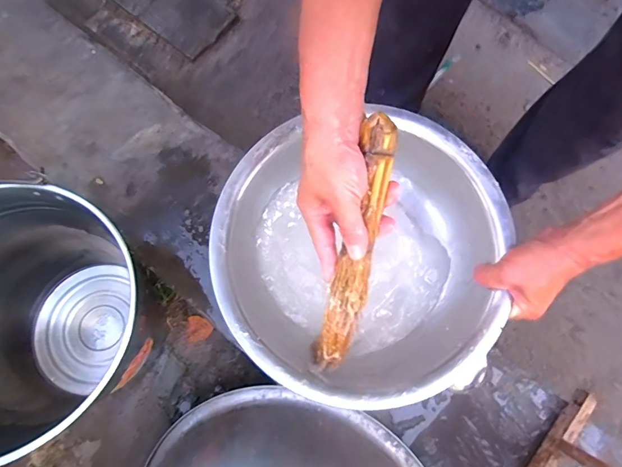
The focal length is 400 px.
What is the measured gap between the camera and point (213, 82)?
104.8 cm

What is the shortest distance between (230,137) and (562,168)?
2.383 feet

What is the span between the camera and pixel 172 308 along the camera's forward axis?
30.42 inches

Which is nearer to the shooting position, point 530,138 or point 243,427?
point 243,427

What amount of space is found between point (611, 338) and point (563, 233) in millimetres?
737

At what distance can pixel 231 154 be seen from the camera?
2.304 ft

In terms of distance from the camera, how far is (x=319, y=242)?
1.176 ft

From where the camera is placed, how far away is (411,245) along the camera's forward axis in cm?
50.4

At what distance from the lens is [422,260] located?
1.643ft

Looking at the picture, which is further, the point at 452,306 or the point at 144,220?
the point at 144,220

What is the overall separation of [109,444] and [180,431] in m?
0.19

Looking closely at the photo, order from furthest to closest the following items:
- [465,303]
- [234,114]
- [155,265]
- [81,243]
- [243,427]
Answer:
[234,114] > [81,243] > [155,265] > [243,427] > [465,303]

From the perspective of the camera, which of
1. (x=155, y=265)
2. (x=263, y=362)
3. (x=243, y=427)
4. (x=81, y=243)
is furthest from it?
(x=81, y=243)

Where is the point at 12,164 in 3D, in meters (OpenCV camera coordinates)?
(-0.648, -0.151, 0.876)

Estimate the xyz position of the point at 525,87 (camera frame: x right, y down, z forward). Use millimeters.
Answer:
(567, -386, 1065)

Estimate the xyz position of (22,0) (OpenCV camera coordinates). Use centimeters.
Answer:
(-57.5, -46.5, 80.4)

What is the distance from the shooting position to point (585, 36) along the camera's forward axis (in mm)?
986

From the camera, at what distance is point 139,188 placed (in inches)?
26.97

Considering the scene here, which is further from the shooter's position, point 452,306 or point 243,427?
point 243,427

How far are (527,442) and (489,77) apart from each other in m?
0.88

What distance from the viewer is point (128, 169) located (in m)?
0.70

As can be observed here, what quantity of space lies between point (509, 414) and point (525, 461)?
0.06 meters

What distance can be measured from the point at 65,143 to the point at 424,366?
66.9 cm
